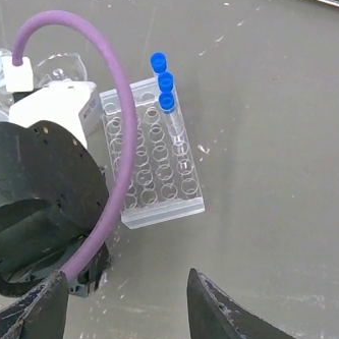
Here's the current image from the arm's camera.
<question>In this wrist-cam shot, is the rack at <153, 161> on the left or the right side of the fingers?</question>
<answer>Right.</answer>
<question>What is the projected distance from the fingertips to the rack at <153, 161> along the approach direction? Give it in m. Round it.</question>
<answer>0.23 m.</answer>
